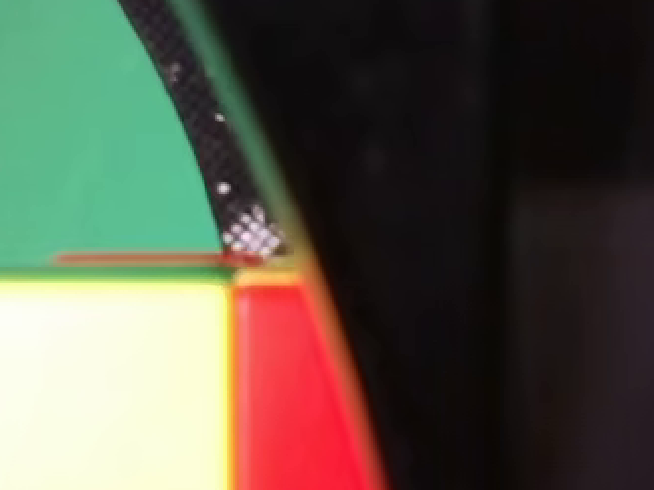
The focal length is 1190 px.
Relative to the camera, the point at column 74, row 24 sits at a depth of 596 millimeters.
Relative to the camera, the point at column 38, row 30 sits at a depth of 601 millimeters.
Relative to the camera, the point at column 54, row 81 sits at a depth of 575 millimeters.
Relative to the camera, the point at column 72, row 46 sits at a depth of 587 millimeters.
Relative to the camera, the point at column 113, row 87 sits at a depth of 562 millimeters.
